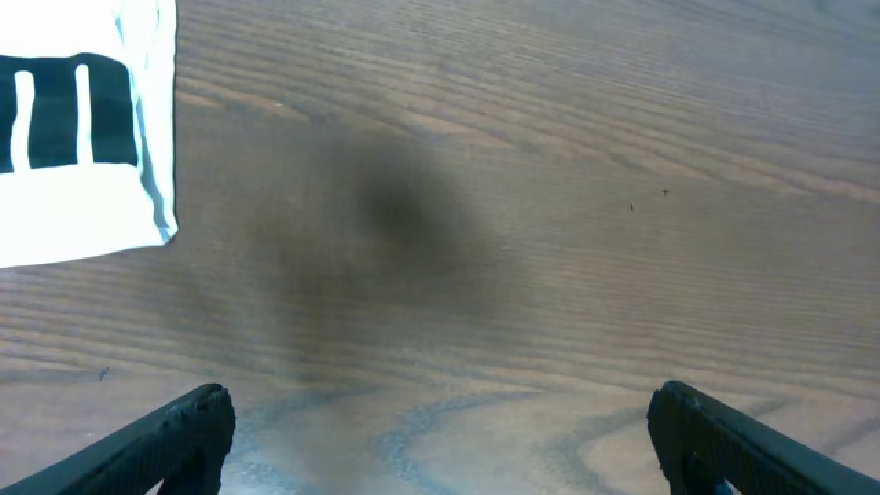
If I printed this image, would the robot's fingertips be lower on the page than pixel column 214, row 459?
no
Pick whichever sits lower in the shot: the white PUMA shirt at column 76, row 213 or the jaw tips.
the jaw tips
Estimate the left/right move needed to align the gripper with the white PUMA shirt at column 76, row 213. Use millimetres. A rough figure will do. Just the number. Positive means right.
-208
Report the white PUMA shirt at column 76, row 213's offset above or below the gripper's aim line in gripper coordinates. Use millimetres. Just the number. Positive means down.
20
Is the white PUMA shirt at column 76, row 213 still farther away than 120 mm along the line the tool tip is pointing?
yes
